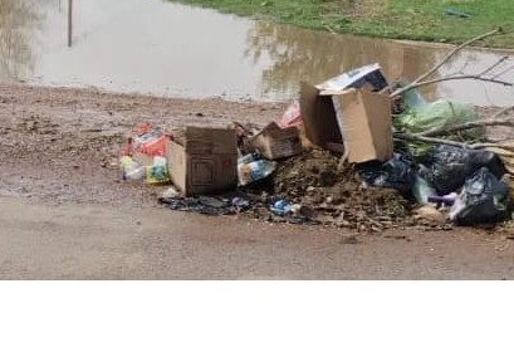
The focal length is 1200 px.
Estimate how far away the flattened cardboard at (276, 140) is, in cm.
703.9
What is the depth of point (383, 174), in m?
6.766
